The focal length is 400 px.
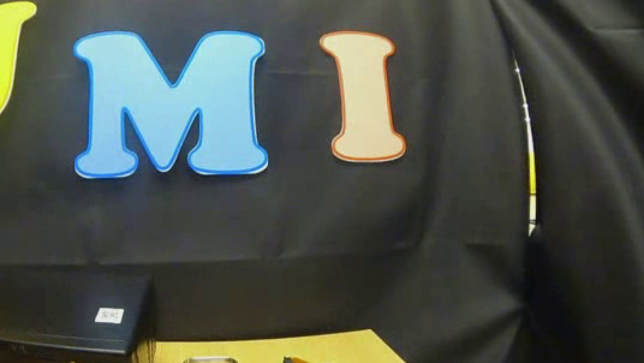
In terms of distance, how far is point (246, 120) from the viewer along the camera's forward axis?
65.6 cm

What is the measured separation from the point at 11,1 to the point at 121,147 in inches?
16.71

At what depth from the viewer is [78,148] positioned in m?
0.55

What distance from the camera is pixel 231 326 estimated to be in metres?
0.65

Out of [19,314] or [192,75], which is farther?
[192,75]

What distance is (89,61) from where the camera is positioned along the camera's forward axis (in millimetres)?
555

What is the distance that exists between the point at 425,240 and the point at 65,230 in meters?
0.70

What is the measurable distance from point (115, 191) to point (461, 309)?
30.05 inches

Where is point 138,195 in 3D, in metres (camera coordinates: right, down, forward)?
(-0.303, 0.025, 0.590)

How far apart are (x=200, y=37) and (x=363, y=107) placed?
1.102 ft

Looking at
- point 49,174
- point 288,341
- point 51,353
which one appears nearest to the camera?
point 51,353

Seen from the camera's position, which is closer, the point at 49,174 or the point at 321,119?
the point at 49,174

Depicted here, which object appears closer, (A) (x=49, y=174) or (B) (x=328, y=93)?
(A) (x=49, y=174)

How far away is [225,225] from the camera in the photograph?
0.65 metres

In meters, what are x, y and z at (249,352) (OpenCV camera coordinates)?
(-0.107, 0.337, 0.609)

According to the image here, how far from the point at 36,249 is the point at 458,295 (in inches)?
33.65

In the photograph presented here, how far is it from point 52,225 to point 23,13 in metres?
0.47

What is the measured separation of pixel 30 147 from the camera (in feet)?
1.70

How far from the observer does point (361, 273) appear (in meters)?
0.74

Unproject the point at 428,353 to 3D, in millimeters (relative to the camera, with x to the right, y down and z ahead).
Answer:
(273, 414, 777)

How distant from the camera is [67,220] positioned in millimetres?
544

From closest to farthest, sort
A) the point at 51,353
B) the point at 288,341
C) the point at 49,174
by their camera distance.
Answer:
the point at 51,353 < the point at 49,174 < the point at 288,341

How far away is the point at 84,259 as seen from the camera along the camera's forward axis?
0.55 meters
